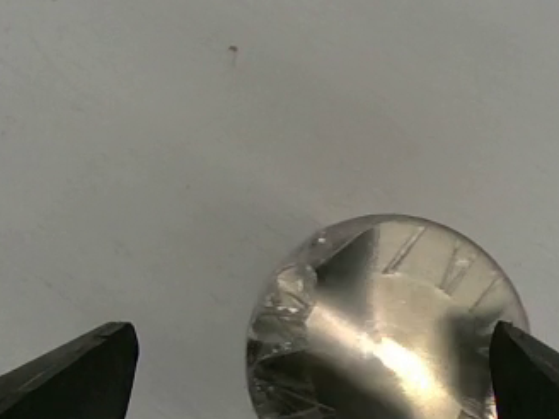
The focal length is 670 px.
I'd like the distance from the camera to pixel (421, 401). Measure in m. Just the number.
0.151
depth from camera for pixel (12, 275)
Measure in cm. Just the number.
31.7
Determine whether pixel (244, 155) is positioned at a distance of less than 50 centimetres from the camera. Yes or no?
yes
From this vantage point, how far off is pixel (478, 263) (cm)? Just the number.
15.5
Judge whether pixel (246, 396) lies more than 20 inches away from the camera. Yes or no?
no
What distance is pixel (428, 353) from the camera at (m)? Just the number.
0.151
